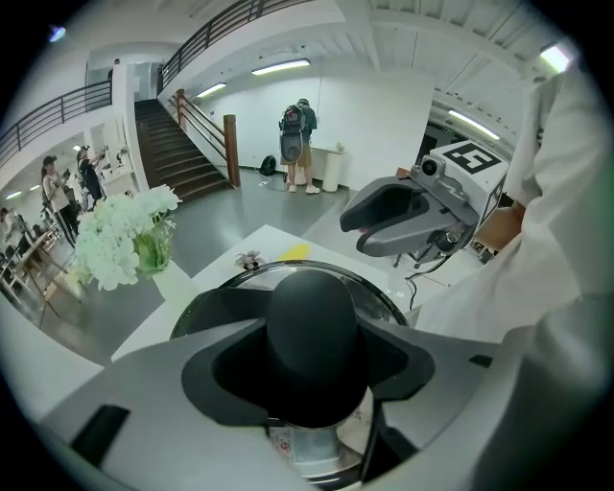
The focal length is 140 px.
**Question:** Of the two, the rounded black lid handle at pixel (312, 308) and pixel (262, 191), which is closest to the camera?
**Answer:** the rounded black lid handle at pixel (312, 308)

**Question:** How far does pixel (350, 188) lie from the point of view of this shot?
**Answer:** approximately 284.5 centimeters

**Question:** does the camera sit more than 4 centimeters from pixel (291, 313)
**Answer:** yes

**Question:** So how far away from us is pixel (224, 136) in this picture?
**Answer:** approximately 189.0 centimeters

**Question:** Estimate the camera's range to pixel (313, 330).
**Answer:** approximately 8.9 centimeters

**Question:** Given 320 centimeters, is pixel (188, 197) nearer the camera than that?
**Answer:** yes

